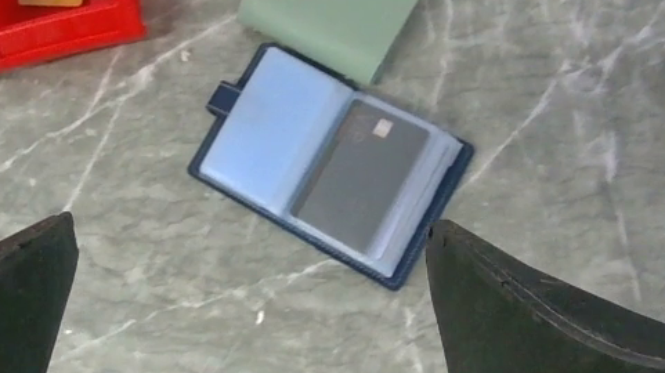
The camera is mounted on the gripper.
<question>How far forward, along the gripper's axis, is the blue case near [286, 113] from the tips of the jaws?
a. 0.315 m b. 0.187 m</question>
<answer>b.</answer>
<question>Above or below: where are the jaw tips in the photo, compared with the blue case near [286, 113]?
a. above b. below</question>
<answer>b.</answer>
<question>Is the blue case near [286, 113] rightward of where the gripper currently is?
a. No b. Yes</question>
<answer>b.</answer>
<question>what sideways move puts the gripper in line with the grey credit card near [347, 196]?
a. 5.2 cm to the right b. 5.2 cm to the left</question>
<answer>a.</answer>
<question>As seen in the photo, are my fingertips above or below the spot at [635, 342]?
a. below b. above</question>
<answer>b.</answer>
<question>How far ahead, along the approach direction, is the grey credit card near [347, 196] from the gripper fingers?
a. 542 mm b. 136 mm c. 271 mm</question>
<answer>b.</answer>
